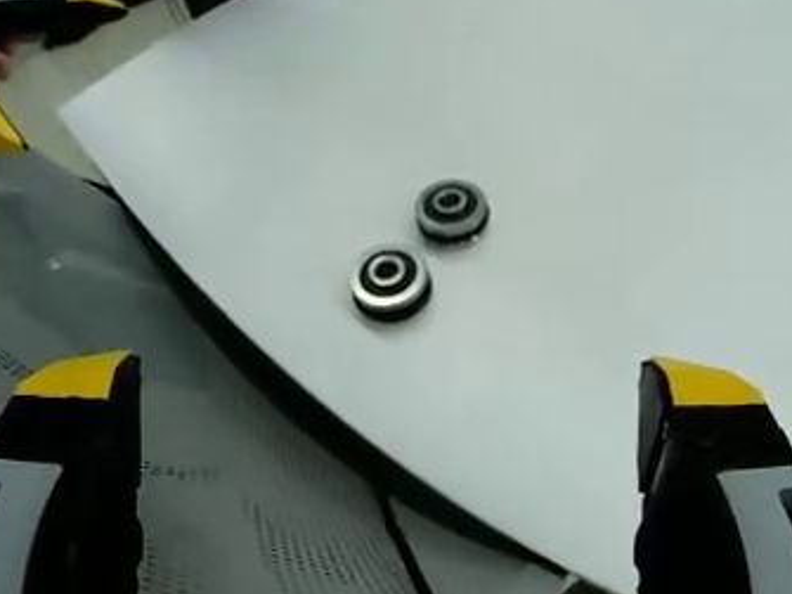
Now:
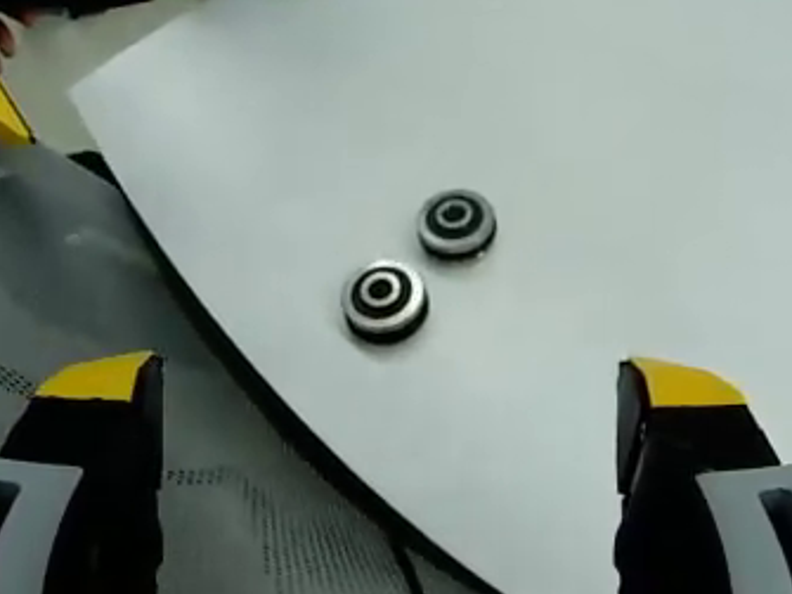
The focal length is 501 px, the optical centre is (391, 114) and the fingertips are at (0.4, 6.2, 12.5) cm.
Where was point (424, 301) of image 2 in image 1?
[427, 281]
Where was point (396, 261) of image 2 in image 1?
[398, 245]
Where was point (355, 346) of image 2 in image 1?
[363, 324]
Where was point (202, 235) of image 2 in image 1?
[202, 233]
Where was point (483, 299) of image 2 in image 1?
[483, 279]
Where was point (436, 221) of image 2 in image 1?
[433, 207]
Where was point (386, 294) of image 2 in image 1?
[392, 275]
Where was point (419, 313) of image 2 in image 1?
[423, 292]
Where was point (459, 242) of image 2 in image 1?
[455, 226]
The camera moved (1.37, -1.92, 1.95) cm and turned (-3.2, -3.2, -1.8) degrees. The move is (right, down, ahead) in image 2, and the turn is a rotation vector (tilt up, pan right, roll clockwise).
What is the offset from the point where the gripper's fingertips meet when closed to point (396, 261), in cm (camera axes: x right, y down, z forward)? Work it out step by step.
Match in image 1: (398, 245)
Lens distortion: small
With the camera's turn undone = (398, 245) rotated by (3.2, 3.2, 1.8) degrees = (422, 216)
Disparity in y = 216 − 261 = -45 px
Pixels from centre = 216 − 114 = 102 px
Depth = (focal length × move down − pixels from centre × move ahead) / disparity = (501 × (-1.92) − 102 × 1.95) / (-45) = (-961.92 − 198.9) / (-45) = -1160.82 / (-45) = 25.8 cm
Right of the camera ≈ 0.2 cm
Down from the camera ≈ 7.8 cm
From the fingertips = (right, down, depth) − fingertips = (0.2, 7.8, 25.8) − (0.4, 6.2, 12.5) = (-0.2, 1.6, 13.3) cm
Is that point where the fingertips would close? no
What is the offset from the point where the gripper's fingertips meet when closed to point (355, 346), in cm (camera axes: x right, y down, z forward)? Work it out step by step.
Match in image 1: (363, 324)
Lens distortion: too large to triangulate
Depth ≈ 23.1 cm
Right of the camera ≈ -1.8 cm
Down from the camera ≈ 11.6 cm
From the fingertips = (right, down, depth) − fingertips = (-1.8, 11.6, 23.1) − (0.4, 6.2, 12.5) = (-2.2, 5.4, 10.6) cm
Is that point where the fingertips would close? no
